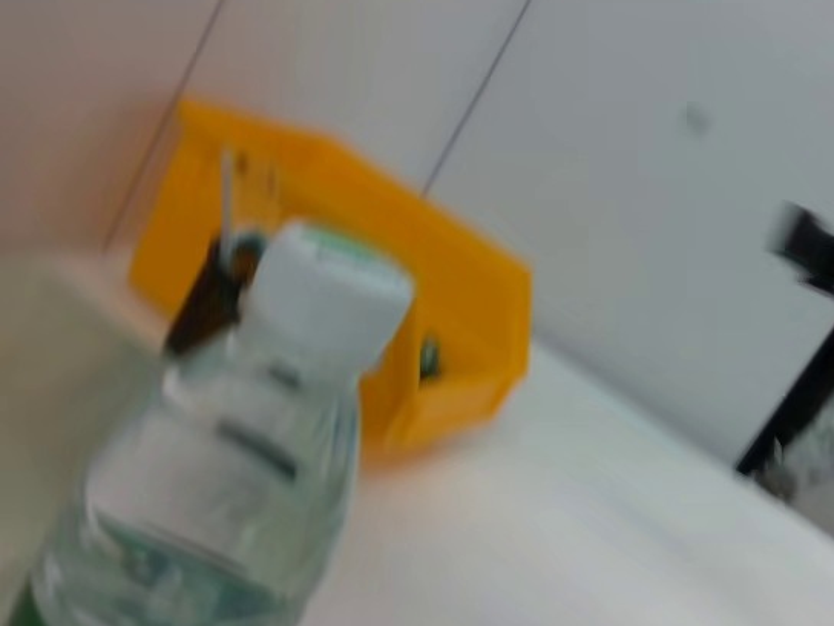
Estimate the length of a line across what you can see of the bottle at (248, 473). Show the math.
Actual span ≈ 5.0 cm
Endpoints: (134, 414), (342, 522)
Span in pixels = sqrt((342 - 134)^2 + (522 - 414)^2) = 234 px
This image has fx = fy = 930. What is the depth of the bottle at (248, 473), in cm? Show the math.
Distance = focal length * actual span / span in pixels = 930 * 5.0 / 234 = 19.9 cm
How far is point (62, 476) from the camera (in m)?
0.362
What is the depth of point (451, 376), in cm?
59.3
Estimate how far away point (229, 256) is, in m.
0.391
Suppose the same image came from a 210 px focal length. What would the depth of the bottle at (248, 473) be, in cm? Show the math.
Distance = focal length * actual span / span in pixels = 210 * 5.0 / 234 = 4.5 cm
